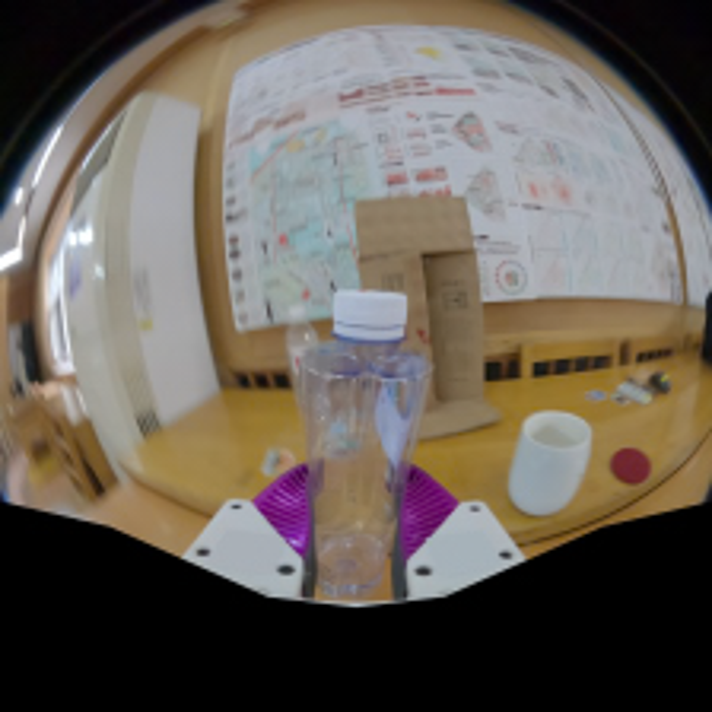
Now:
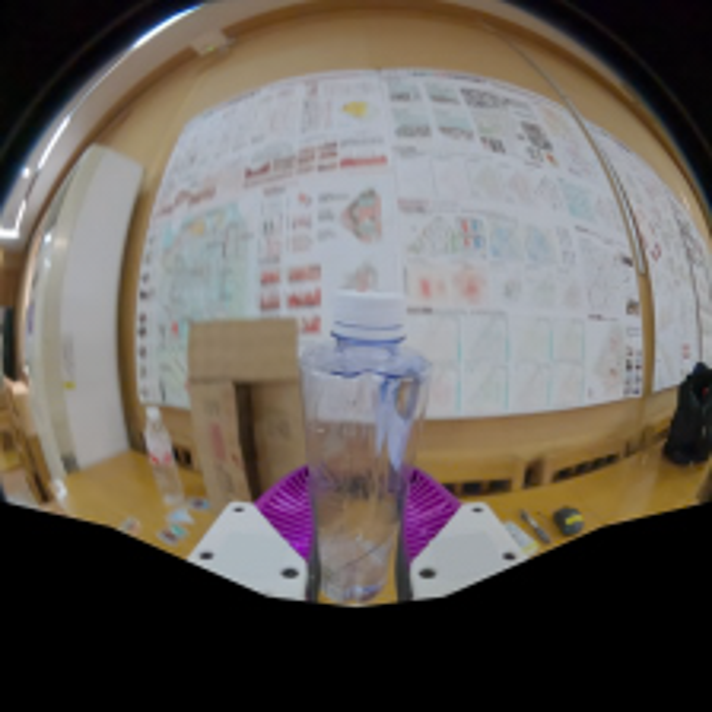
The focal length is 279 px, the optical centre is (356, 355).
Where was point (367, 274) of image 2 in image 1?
[488, 176]
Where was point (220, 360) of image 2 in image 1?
[399, 234]
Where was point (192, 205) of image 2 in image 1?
[279, 128]
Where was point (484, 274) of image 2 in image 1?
[570, 184]
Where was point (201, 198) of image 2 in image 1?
[290, 121]
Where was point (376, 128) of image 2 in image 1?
[454, 68]
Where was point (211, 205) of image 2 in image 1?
[305, 124]
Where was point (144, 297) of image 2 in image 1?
[232, 219]
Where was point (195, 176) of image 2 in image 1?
[273, 105]
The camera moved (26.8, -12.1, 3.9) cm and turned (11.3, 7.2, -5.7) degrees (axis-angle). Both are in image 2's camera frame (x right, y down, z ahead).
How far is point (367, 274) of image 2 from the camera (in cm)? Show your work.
In image 1: (488, 176)
Lens distortion: too large to triangulate
Estimated depth: about 60.3 cm
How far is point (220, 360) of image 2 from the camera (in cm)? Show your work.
In image 1: (399, 234)
Lens distortion: too large to triangulate
Estimated depth: about 44.5 cm
